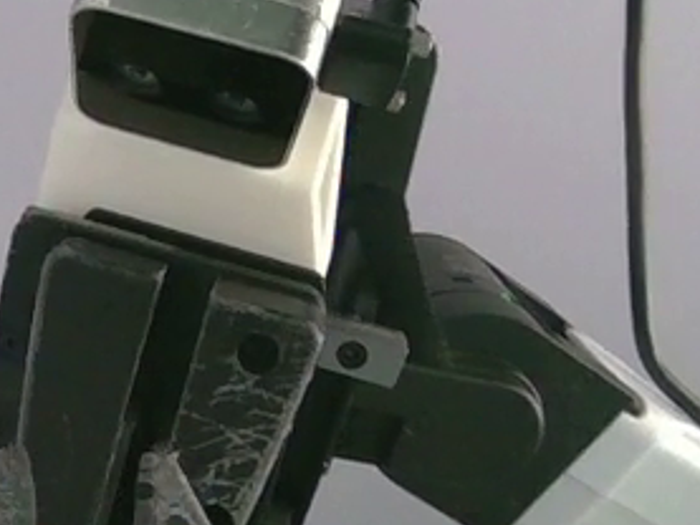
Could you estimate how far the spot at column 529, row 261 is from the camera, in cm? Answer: It's roughly 67.4 cm from the lens.
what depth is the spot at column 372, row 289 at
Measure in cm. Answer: I'd say 28.9 cm.
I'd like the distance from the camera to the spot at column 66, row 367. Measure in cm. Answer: Approximately 18.9 cm.
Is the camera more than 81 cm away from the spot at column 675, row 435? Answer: no
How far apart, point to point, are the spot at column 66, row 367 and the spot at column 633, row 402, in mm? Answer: Roughly 177 mm.
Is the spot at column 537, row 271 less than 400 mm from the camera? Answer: no
